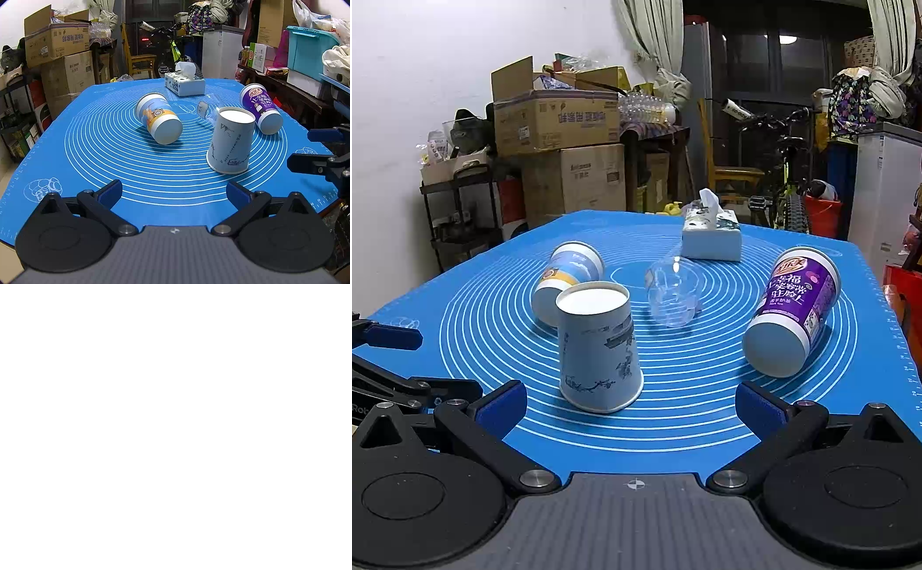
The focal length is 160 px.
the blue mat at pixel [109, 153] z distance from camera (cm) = 25.1
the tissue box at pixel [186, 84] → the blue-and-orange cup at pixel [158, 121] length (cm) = 25.0
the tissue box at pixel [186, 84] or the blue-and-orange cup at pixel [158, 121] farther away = tissue box
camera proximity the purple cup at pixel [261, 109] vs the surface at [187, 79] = purple cup at pixel [261, 109]
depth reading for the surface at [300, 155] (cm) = 11.6
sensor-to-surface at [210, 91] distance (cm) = 52.1
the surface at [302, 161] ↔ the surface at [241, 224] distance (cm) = 10.3
